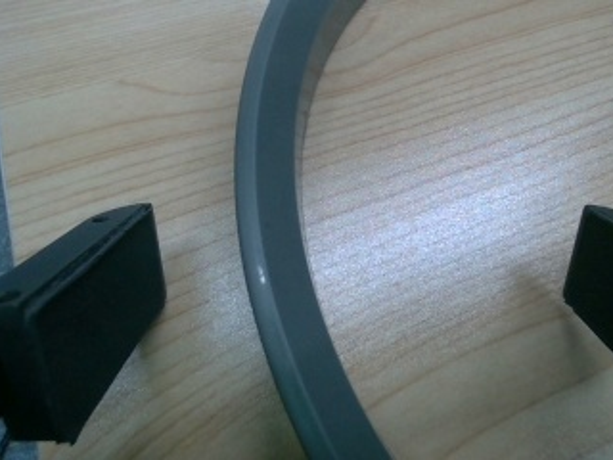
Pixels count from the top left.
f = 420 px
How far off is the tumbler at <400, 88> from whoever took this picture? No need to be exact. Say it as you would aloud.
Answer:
not visible
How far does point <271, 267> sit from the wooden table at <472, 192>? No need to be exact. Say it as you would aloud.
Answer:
two inches
